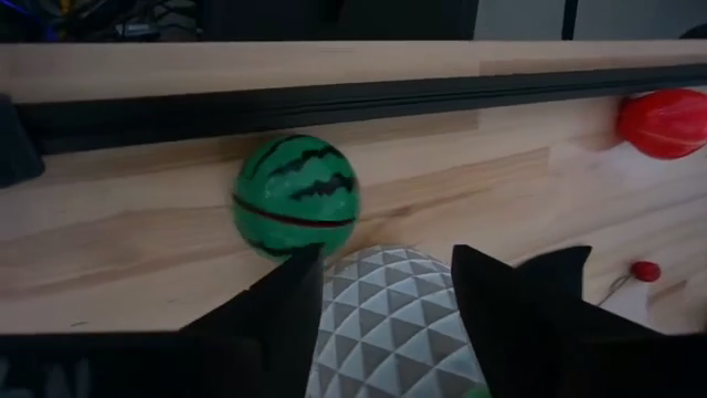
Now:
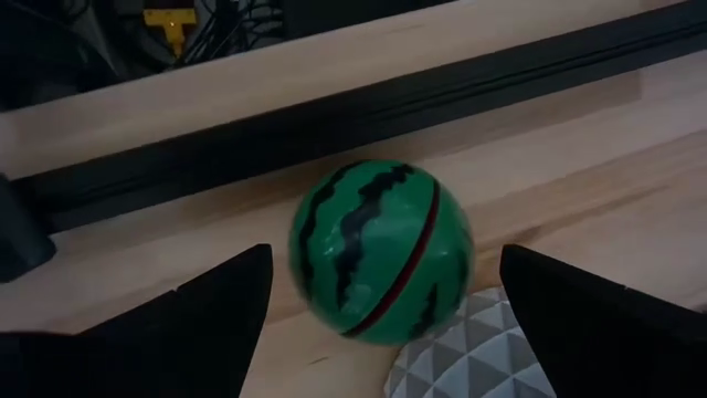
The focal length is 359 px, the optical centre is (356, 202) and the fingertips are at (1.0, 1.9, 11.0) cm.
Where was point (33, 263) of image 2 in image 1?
[22, 176]
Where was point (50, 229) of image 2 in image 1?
[42, 151]
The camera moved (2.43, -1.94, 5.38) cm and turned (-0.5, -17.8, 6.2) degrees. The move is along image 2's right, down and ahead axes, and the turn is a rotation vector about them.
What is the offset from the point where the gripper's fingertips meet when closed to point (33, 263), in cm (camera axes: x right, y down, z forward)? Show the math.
In image 1: (22, 176)
Lens distortion: small
Corrected for the turn = (22, 176) rotated by (0.5, 17.8, -6.2) degrees = (187, 202)
Shift in x = 187 − 33 = 154 px
Pixels from centre = 187 − 356 = -169 px
Depth = (focal length × move right − pixels from centre × move ahead) / shift = (359 × 2.43 − (-169) × 5.38) / 154 = (872.37 − (-909.22)) / 154 = 1781.59 / 154 = 11.6 cm
Right of the camera ≈ -10.6 cm
Down from the camera ≈ 2.0 cm
Offset = (right, down, depth) − fingertips = (-10.6, 2.0, 11.6) − (1.0, 1.9, 11.0) = (-11.6, 0.1, 0.6) cm
Is that point where the fingertips would close? no
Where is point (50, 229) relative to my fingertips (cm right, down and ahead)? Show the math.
In image 1: (42, 151)
Lens distortion: small
Corrected for the turn = (42, 151) rotated by (0.5, 17.8, -6.2) degrees = (198, 180)
Shift in x = 198 − 50 = 148 px
Pixels from centre = 198 − 356 = -158 px
Depth = (focal length × move right − pixels from centre × move ahead) / shift = (359 × 2.43 − (-158) × 5.38) / 148 = (872.37 − (-850.04)) / 148 = 1722.41 / 148 = 11.6 cm
Right of the camera = (x − centre x) × depth / focal length = (50 − 356) × 11.6 / 359 = -9.9 cm
Down from the camera = (y − centre y) × depth / focal length = (229 − 202) × 11.6 / 359 = 0.9 cm
Offset = (right, down, depth) − fingertips = (-9.9, 0.9, 11.6) − (1.0, 1.9, 11.0) = (-10.9, -1.0, 0.6) cm
Is that point where the fingertips would close? no
